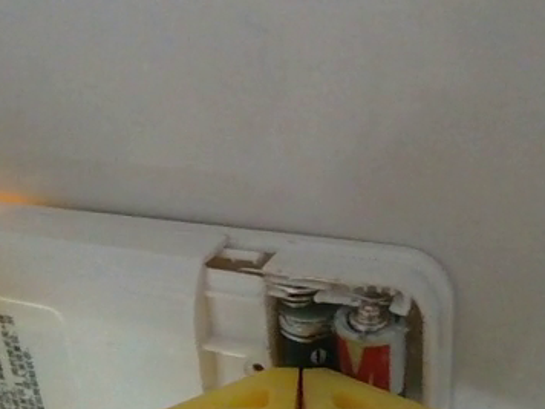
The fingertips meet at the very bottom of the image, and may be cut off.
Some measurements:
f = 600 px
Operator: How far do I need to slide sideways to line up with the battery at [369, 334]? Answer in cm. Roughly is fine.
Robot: Right by 1 centimeter.
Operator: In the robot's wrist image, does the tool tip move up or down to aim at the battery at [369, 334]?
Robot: Up.
